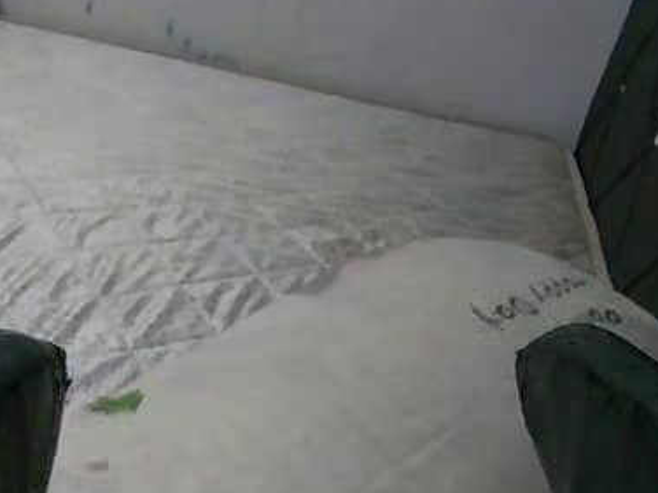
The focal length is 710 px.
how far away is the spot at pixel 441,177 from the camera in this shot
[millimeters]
1203
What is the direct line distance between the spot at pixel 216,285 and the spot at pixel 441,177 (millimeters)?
522
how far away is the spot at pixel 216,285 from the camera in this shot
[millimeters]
811
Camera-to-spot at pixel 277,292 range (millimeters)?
822
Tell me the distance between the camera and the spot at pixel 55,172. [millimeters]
978
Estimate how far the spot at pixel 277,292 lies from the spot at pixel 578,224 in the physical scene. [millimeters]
539
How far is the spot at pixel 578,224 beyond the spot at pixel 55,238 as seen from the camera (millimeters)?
305
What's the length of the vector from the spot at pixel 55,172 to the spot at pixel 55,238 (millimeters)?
185
